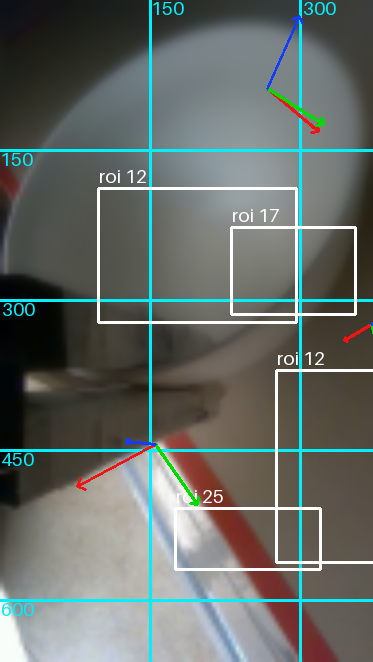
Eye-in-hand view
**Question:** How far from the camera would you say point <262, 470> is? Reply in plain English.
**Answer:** 130 millimeters or so.

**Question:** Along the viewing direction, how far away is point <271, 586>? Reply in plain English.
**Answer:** Approximately 115 millimeters.

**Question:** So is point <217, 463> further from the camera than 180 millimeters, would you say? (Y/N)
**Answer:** N.

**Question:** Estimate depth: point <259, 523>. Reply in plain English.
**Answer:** Roughly 124 millimeters from the viewpoint.

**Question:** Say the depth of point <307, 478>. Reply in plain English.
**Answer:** 125 millimeters.

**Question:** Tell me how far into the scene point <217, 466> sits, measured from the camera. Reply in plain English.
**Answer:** Roughly 136 millimeters from the viewpoint.

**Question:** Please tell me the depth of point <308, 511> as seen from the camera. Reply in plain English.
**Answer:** Close to 121 millimeters.

